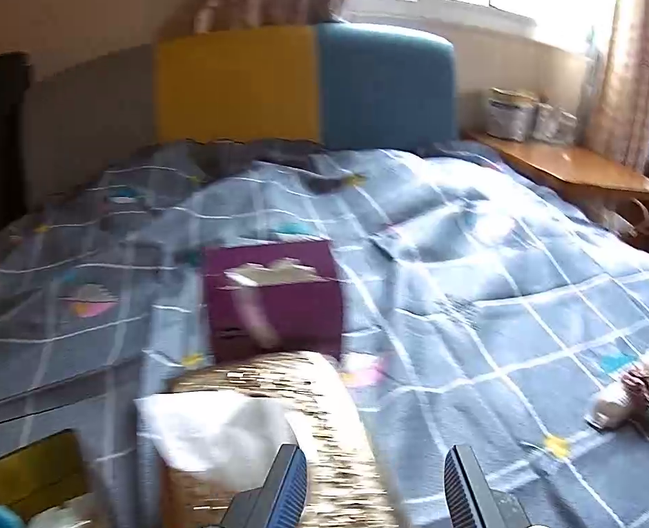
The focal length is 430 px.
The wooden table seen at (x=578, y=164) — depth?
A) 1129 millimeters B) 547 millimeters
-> A)
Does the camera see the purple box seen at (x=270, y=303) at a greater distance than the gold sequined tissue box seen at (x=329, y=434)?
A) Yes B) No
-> A)
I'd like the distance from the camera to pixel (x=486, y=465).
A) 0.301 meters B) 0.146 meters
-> A)
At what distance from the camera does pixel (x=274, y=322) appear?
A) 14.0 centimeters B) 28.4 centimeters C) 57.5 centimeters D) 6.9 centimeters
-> B)
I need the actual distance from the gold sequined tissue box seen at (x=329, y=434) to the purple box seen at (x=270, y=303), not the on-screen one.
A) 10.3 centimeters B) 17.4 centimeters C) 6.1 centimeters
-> A)
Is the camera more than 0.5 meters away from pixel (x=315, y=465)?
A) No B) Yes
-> A)
